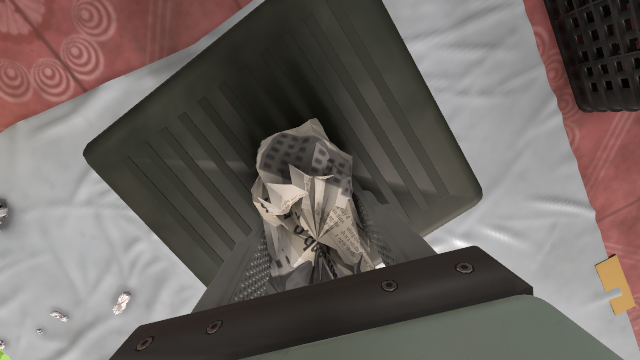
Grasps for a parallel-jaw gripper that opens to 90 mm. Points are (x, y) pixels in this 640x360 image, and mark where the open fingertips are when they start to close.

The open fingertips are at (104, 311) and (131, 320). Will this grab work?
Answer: No

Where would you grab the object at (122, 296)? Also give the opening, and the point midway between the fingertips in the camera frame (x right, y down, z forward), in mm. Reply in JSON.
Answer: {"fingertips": [[106, 294], [140, 305]], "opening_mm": 72, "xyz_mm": [-416, 254, 485]}

